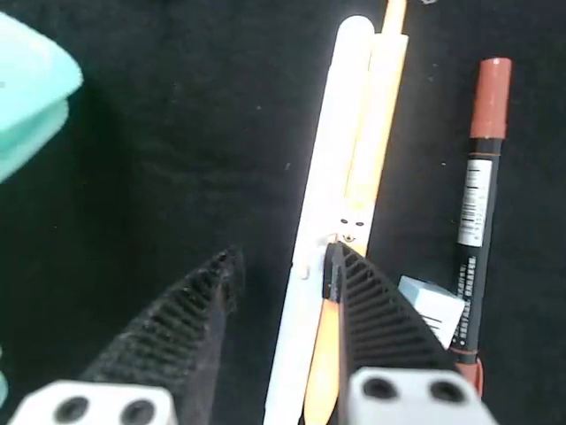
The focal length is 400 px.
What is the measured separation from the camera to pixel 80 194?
144mm

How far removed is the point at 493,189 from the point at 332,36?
0.254 feet

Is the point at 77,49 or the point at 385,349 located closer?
the point at 385,349

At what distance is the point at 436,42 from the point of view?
0.460ft

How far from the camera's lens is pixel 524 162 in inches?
5.75

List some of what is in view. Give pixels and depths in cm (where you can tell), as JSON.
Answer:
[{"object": "brown marker", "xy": [481, 178], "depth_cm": 13.9}, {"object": "orange pen", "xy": [378, 133], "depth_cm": 13.7}, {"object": "white eraser", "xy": [429, 306], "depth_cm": 13.3}, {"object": "white pen", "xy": [332, 159]}]

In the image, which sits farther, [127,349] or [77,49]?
[77,49]

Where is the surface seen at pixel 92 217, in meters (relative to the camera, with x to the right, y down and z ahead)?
(-0.072, 0.002, 0.145)

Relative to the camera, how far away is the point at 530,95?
14.4 centimetres

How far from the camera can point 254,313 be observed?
0.150m

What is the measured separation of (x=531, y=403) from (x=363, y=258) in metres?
0.101

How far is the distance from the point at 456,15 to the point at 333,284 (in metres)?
0.103

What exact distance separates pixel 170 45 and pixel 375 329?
11.5 cm

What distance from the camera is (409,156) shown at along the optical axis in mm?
144

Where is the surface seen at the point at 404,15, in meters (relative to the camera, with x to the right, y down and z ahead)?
(0.039, -0.068, 0.138)

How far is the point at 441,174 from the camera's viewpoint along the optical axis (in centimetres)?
14.5

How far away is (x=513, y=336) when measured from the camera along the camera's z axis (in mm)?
152

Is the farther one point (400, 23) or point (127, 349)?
point (400, 23)
